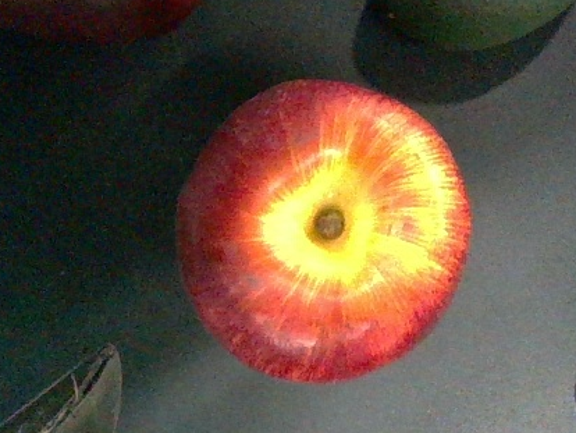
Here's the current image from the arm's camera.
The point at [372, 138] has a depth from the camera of 4.9 inches.
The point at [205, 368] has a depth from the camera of 7.5 inches.
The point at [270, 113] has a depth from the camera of 5.0 inches.
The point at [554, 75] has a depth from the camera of 7.6 inches.
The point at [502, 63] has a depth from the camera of 7.7 inches.
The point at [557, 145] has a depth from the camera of 7.5 inches.
